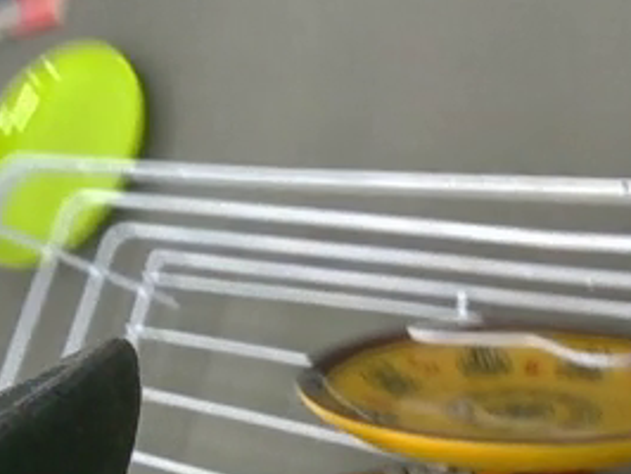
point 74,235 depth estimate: 22.9 inches
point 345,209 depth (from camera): 18.9 inches
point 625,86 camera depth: 16.3 inches
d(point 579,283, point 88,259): 12.1 inches
